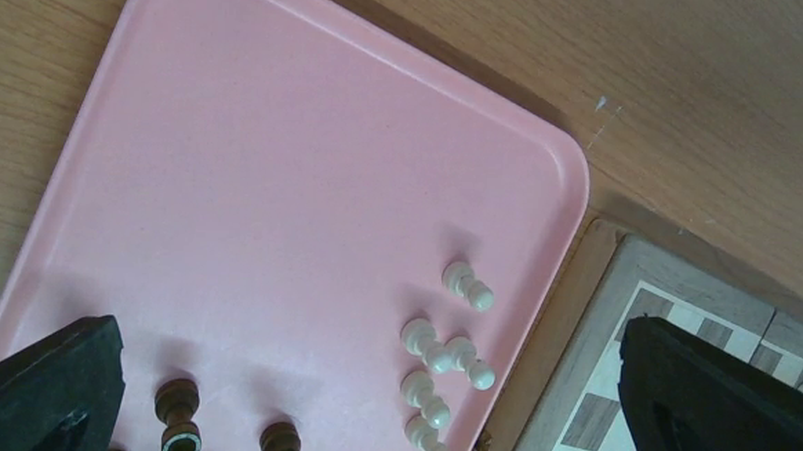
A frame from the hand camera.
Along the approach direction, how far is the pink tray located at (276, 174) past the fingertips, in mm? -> The pink tray located at (276, 174): 119 mm.
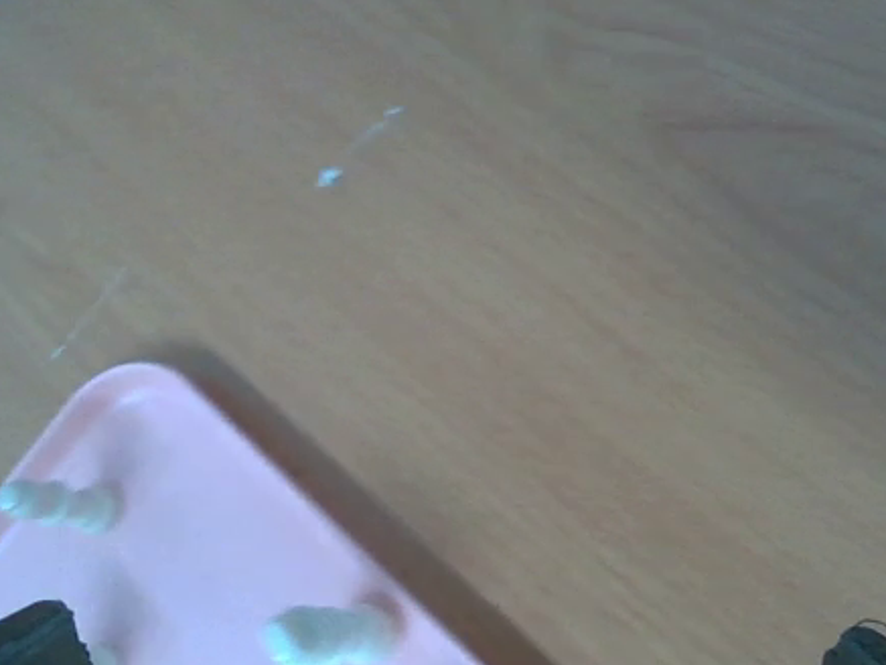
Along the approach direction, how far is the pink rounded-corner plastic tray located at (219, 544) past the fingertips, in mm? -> The pink rounded-corner plastic tray located at (219, 544): 137 mm.
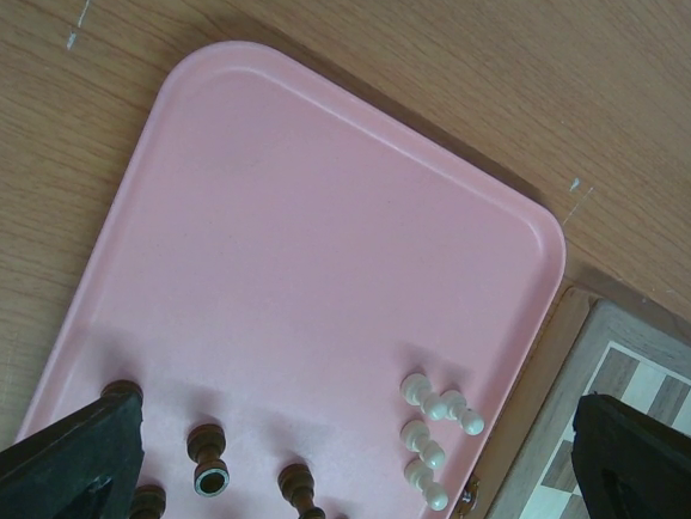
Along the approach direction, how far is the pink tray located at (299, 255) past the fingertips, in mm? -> The pink tray located at (299, 255): 122 mm.
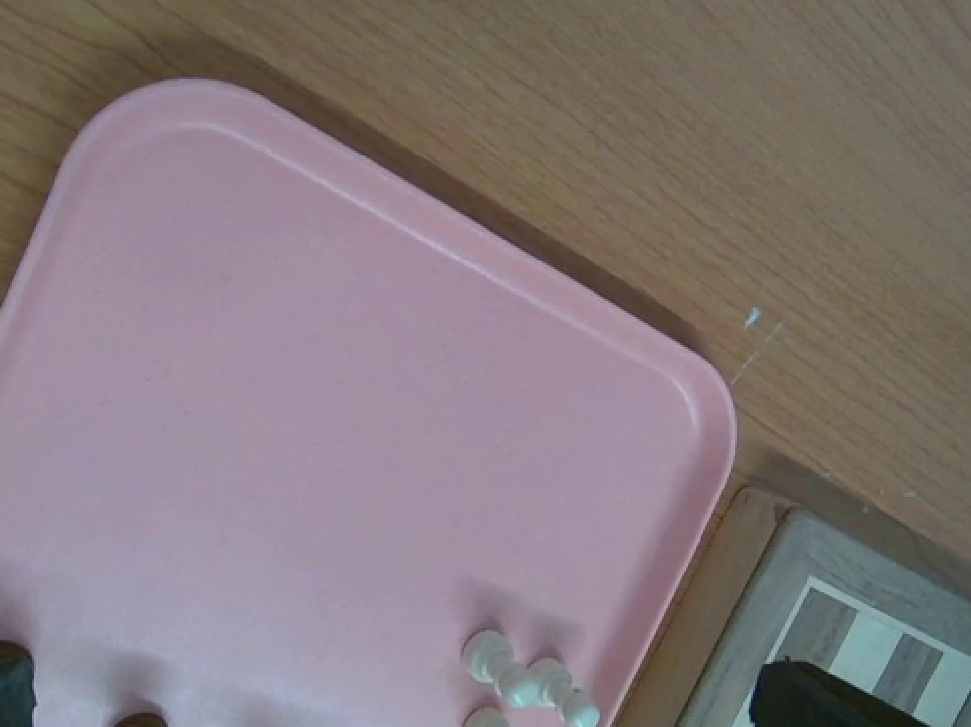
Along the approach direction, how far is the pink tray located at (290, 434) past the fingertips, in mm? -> The pink tray located at (290, 434): 121 mm.
